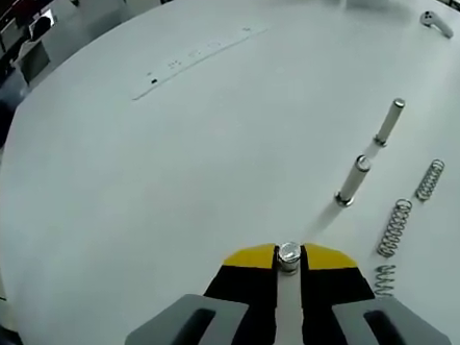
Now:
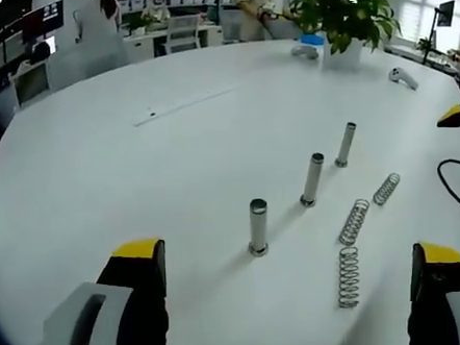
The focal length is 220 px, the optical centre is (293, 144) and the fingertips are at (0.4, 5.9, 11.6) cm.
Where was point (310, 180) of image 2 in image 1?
[350, 181]
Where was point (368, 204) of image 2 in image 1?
[411, 204]
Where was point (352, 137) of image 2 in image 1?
[397, 116]
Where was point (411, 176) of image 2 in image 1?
[454, 159]
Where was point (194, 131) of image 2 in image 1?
[204, 98]
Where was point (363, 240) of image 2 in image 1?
[403, 249]
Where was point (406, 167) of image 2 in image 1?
[448, 146]
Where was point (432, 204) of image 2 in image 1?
out of view
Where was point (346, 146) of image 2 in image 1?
[388, 125]
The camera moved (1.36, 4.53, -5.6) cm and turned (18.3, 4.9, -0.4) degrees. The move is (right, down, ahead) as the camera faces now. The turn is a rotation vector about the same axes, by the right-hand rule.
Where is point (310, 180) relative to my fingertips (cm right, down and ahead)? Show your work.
Same point in image 1: (350, 181)
Lens distortion: small
With the camera's turn undone = (350, 181) rotated by (-18.3, -4.9, 0.4) degrees = (335, 259)
Shift in y = 259 − 180 = 79 px
Pixels from centre = 259 − 144 = 115 px
Depth = (focal length × move down − pixels from centre × move ahead) ÷ shift = (220 × 4.53 − 115 × (-5.6)) ÷ 79 = (996.6 − (-644)) ÷ 79 = 1640.6 ÷ 79 = 20.8 cm
Right of the camera = (x − centre x) × depth ÷ focal length = (310 − 293) × 20.8 ÷ 220 = 1.6 cm
Down from the camera = (y − centre y) × depth ÷ focal length = (180 − 144) × 20.8 ÷ 220 = 3.4 cm
From the fingertips = (right, down, depth) − fingertips = (1.6, 3.4, 20.8) − (0.4, 5.9, 11.6) = (1.2, -2.5, 9.2) cm
If I closed now, would that point be between the fingertips? no
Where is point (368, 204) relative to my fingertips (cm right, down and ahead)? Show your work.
Same point in image 1: (411, 204)
Lens distortion: large, but it mostly cancels out here
With the camera's turn undone = (411, 204) rotated by (-18.3, -4.9, 0.4) degrees = (403, 286)
Shift in y = 286 − 204 = 82 px
Pixels from centre = 286 − 144 = 142 px
Depth = (focal length × move down − pixels from centre × move ahead) ÷ shift = (220 × 4.53 − 142 × (-5.6)) ÷ 82 = (996.6 − (-795.2)) ÷ 82 = 1791.8 ÷ 82 = 21.9 cm
Right of the camera ≈ 8.1 cm
Down from the camera ≈ 6.4 cm
From the fingertips = (right, down, depth) − fingertips = (8.1, 6.4, 21.9) − (0.4, 5.9, 11.6) = (7.7, 0.5, 10.3) cm
If I closed now, would that point be between the fingertips? no
